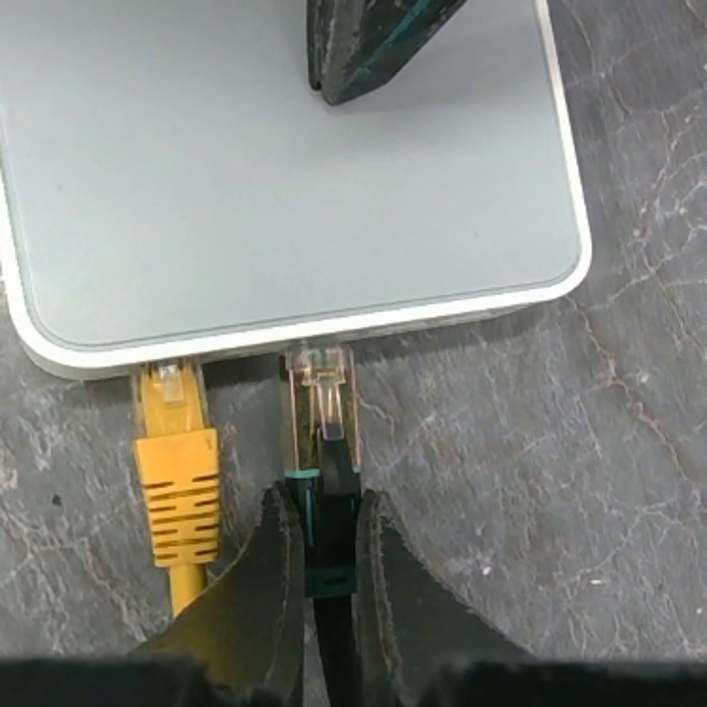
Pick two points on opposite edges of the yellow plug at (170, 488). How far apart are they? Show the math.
Physical span: about 1.2 cm
Opposite edges: (144, 493), (218, 479)
Apparent span = sqrt((218 - 144)^2 + (493 - 479)^2) = 75 px
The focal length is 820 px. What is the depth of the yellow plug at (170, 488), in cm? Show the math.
Depth = focal length * physical span / apparent span = 820 * 1.2 / 75 = 13.1 cm
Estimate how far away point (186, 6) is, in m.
0.129
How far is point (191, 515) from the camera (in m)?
0.133
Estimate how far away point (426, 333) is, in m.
0.167
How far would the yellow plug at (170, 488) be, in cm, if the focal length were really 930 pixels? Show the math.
Depth = focal length * physical span / apparent span = 930 * 1.2 / 75 = 14.9 cm
